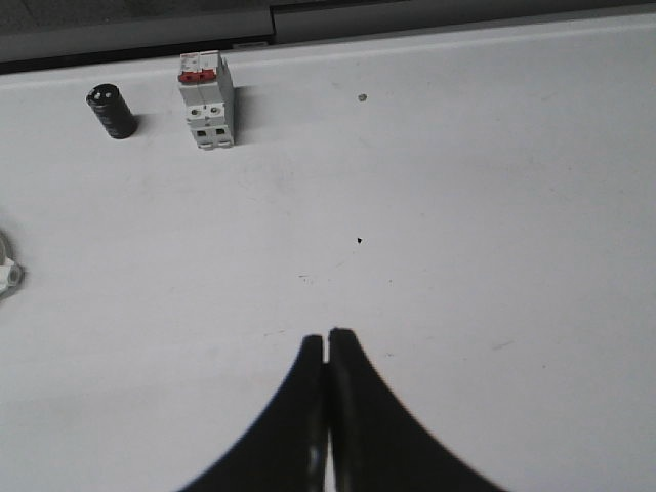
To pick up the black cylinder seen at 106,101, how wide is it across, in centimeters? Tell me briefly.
In reality, the black cylinder seen at 106,101 is 2.8cm wide.
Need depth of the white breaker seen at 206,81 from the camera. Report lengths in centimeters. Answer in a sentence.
The range from the camera to the white breaker seen at 206,81 is 44.7cm.
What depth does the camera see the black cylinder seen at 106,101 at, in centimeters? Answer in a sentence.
From where the picture was taken, the black cylinder seen at 106,101 is about 46.8cm away.
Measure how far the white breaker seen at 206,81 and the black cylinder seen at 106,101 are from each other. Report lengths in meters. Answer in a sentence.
The segment joining the white breaker seen at 206,81 and the black cylinder seen at 106,101 has a length of 0.100m.
